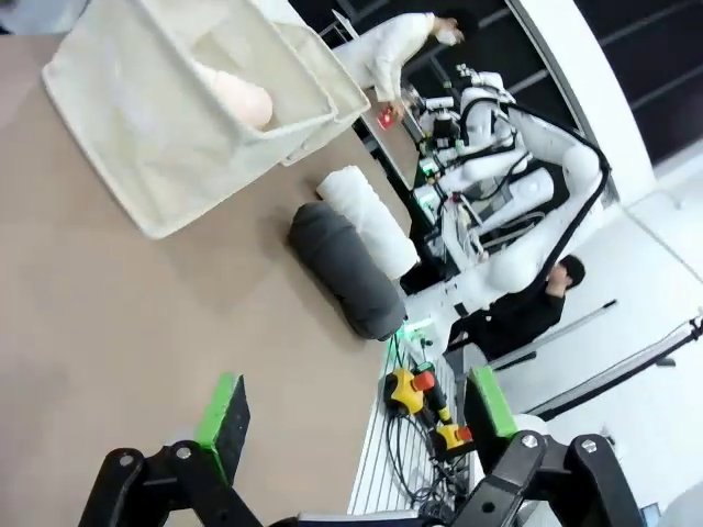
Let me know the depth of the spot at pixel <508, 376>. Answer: About 10.1 feet
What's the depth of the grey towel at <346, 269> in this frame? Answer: About 1.6 feet
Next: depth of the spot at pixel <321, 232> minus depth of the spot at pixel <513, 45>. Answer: About -10.3 feet
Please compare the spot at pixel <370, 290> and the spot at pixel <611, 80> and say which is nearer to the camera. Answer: The spot at pixel <370, 290>
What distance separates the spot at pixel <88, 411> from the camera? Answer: About 0.7 feet
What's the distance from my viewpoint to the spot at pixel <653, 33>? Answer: About 9.5 feet
